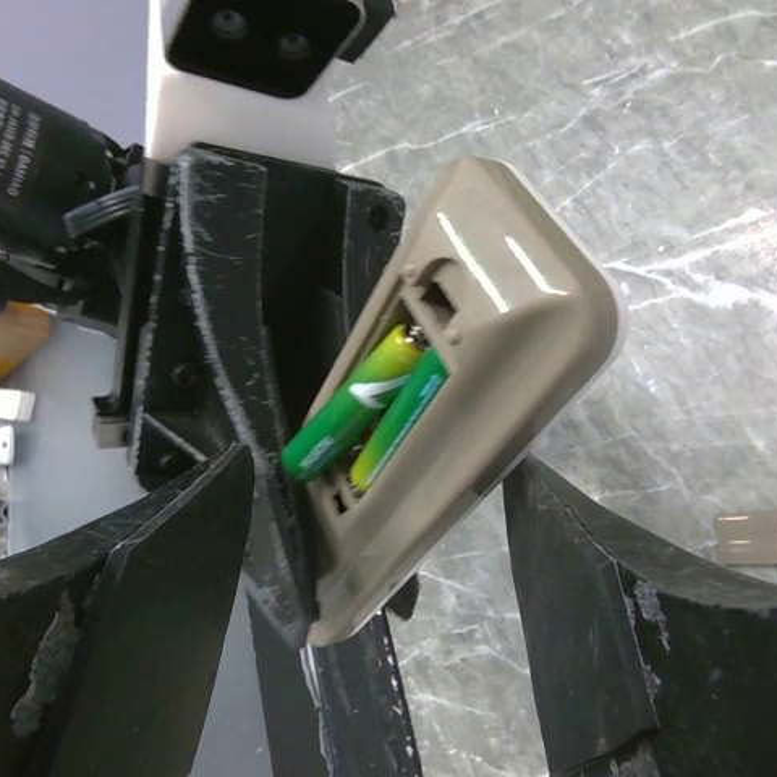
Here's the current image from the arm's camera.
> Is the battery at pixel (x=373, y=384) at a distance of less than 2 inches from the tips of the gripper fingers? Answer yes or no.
yes
